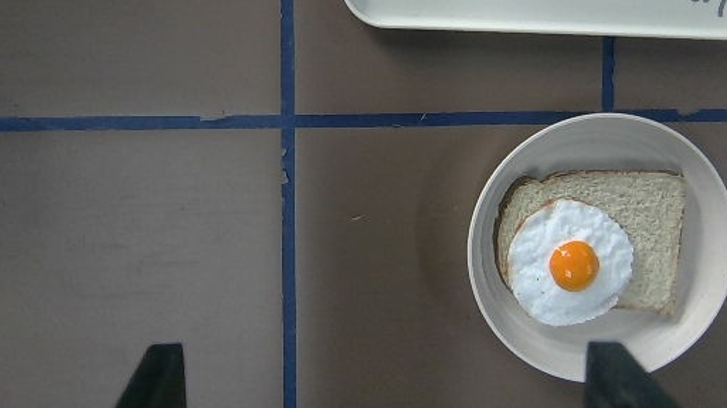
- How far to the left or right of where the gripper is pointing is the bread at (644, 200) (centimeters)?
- Right by 22 centimeters
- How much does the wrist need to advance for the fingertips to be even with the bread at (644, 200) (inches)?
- 13 inches
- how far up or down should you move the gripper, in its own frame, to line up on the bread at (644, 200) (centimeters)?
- Down by 4 centimeters
